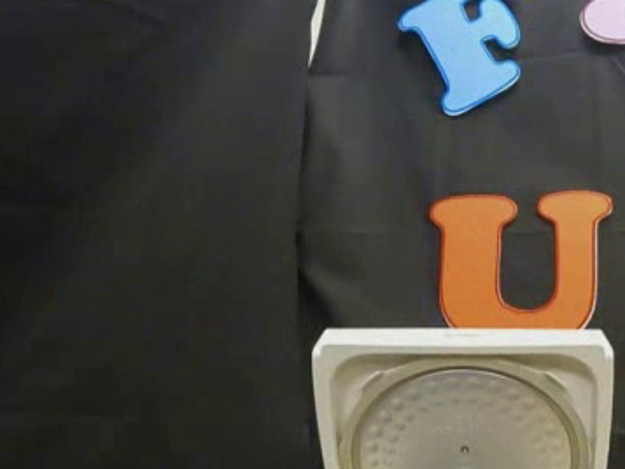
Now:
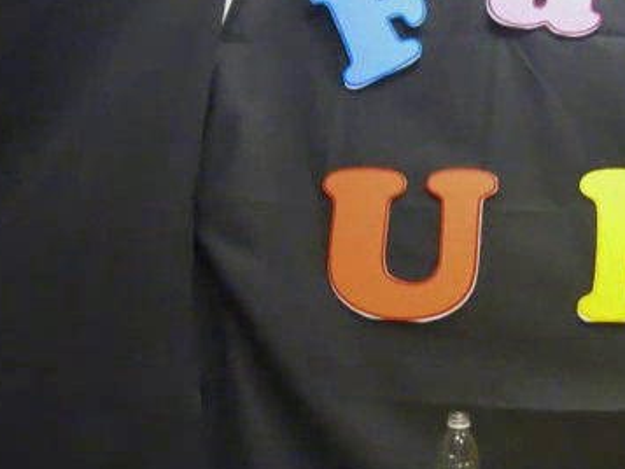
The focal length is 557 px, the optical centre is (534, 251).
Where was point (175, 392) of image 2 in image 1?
[283, 428]
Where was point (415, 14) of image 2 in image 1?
[509, 36]
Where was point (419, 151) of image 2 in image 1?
[527, 175]
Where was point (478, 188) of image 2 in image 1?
[592, 209]
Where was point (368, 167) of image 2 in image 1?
[476, 194]
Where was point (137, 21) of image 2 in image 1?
[221, 55]
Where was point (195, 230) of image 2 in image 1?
[299, 263]
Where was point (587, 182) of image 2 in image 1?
out of view
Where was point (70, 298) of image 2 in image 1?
[169, 334]
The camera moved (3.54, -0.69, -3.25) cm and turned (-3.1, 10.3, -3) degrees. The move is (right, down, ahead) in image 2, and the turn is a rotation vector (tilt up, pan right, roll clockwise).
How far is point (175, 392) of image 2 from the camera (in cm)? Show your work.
Same point in image 1: (283, 428)
Lens distortion: too large to triangulate
Depth ≈ 84.2 cm
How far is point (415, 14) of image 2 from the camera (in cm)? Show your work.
Same point in image 1: (509, 36)
Lens distortion: too large to triangulate
Depth ≈ 101.0 cm
